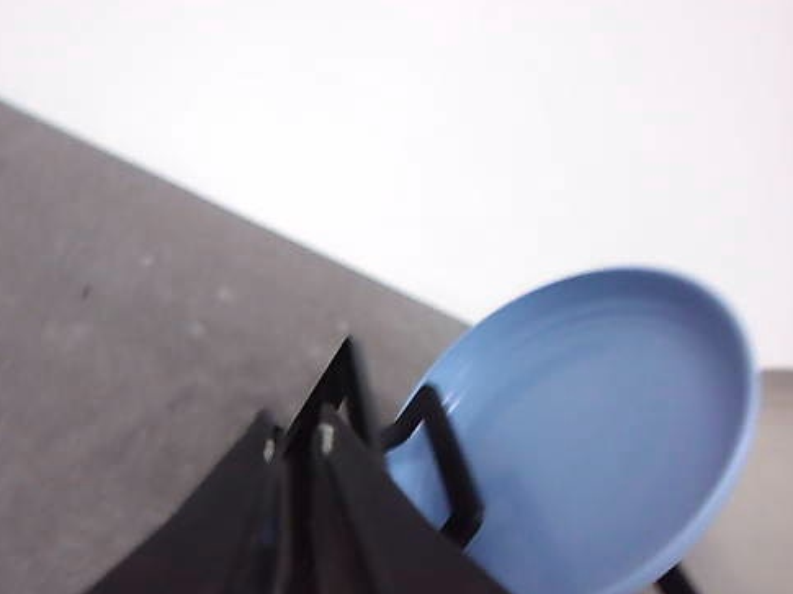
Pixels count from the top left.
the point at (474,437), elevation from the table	6.0 cm
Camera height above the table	23.4 cm
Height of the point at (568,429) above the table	10.3 cm
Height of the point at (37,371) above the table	0.0 cm
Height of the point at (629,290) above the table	17.5 cm
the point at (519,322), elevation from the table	12.2 cm
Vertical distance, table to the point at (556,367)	11.6 cm
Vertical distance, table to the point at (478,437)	6.2 cm
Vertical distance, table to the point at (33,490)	0.0 cm
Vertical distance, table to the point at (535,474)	7.9 cm
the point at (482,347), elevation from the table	9.7 cm
